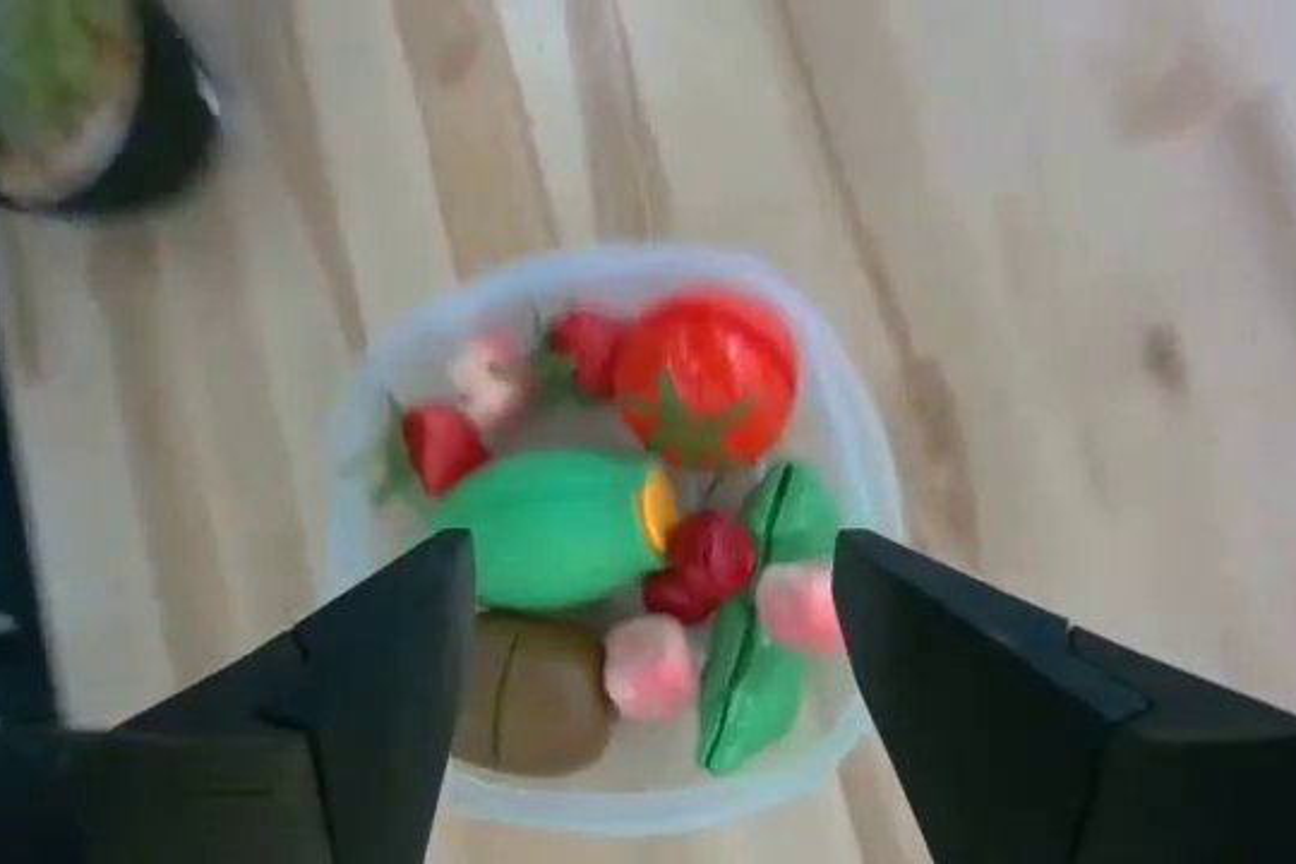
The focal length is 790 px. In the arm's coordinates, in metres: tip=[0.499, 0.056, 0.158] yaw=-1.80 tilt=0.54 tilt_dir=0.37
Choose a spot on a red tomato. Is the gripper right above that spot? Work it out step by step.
Red tomato: at (706, 380)
Where the gripper would land: (773, 526)
Gap right in the image: about -0.017 m
Gap up in the image: about 0.040 m
Image right, in the arm's axes = (cos(yaw), sin(yaw)) = (cos(-1.80), sin(-1.80)) = (-0.227, -0.974)
Image up, in the arm's axes = (-sin(yaw), cos(yaw)) = (0.974, -0.227)
Move = gap right * image right + gap up * image up = -0.017 * (-0.227, -0.974) + 0.040 * (0.974, -0.227) = (0.043, 0.007) m
Goal = tip + move = (0.499, 0.056) + (0.043, 0.007) = (0.542, 0.063) m
Length of the move = sqrt(0.043^2 + 0.007^2) = 0.044 m
Lined up (within 0.02 m)? 0.044 >= 0.02, so no
